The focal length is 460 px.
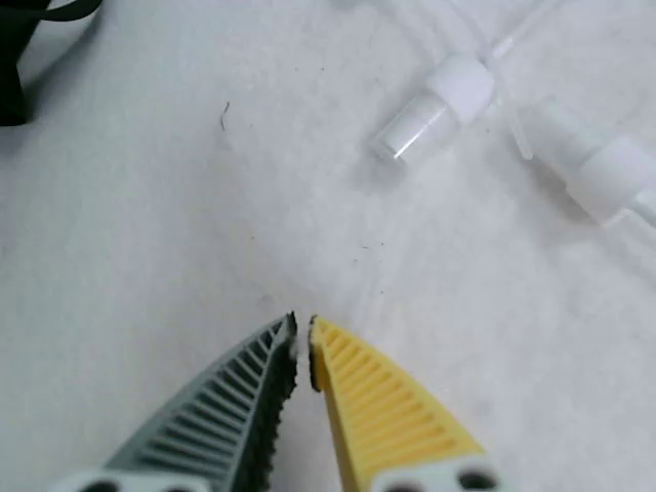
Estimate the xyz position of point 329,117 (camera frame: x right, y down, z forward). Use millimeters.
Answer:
(1, -53, 190)

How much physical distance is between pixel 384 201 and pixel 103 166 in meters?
0.13

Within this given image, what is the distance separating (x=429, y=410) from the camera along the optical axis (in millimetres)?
95

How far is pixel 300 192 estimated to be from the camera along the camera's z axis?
18.4 centimetres

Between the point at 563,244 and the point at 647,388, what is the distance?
0.05m

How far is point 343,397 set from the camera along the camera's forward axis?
101 mm

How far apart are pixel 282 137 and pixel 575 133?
10.8cm

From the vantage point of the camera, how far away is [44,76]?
23.7 centimetres

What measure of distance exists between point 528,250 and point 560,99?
2.31 inches

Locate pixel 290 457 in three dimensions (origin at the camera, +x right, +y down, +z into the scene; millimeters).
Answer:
(-12, 70, 155)

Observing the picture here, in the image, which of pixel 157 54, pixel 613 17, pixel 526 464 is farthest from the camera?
pixel 157 54

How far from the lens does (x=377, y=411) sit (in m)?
0.10

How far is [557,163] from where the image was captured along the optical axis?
150 millimetres

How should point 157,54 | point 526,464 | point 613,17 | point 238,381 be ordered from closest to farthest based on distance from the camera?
point 238,381 → point 526,464 → point 613,17 → point 157,54

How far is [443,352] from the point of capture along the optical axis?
0.15 metres

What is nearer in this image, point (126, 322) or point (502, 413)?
point (502, 413)

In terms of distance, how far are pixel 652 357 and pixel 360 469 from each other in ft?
0.35

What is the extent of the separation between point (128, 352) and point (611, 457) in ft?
0.55

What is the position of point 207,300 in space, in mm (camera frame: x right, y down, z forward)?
(-46, 21, 179)

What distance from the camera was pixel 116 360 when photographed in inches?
7.14

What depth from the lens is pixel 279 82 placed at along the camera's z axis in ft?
0.66

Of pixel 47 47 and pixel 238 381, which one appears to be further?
pixel 47 47

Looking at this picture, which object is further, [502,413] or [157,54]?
[157,54]
